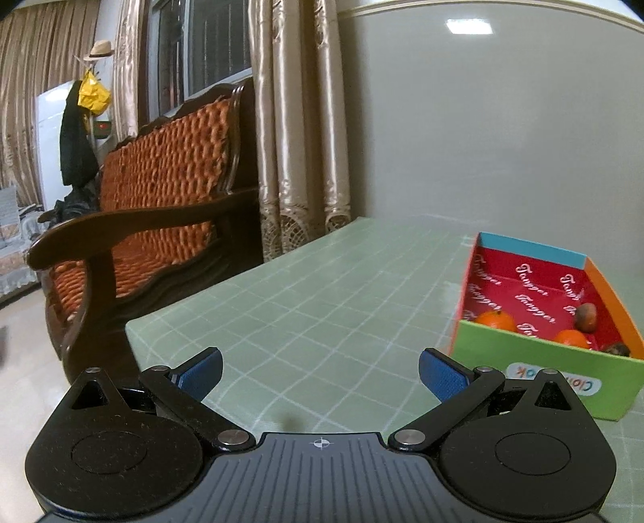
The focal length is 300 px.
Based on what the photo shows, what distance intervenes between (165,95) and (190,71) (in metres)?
0.48

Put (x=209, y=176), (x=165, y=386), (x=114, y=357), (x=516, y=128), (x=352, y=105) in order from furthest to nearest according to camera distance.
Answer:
(x=209, y=176) → (x=352, y=105) → (x=114, y=357) → (x=516, y=128) → (x=165, y=386)

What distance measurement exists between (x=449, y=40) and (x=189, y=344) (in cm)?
71.1

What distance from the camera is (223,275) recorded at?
75.2 cm

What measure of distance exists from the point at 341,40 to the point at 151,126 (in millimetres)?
953

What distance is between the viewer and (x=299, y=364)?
0.23 m

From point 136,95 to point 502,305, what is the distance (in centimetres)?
195.3

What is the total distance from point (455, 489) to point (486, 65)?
0.68m

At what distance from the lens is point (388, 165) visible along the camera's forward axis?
2.129 ft

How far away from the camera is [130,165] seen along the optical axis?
3.840 ft

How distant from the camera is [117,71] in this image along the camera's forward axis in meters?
1.23

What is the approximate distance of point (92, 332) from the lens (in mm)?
471

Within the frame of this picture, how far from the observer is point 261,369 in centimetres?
22.6

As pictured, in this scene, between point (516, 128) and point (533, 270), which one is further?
point (516, 128)

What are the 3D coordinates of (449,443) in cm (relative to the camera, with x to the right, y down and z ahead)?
(2.9, 3.7, 5.5)

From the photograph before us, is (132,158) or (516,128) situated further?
(132,158)

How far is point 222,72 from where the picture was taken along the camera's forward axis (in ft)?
3.68

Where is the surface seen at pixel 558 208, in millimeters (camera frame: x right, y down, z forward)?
(467, -136, 444)

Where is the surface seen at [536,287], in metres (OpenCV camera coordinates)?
(0.284, 0.014, 0.323)

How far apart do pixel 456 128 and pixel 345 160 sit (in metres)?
0.26

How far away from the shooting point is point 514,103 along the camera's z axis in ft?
1.40

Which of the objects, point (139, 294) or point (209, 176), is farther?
point (209, 176)

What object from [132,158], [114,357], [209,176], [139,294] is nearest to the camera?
[114,357]
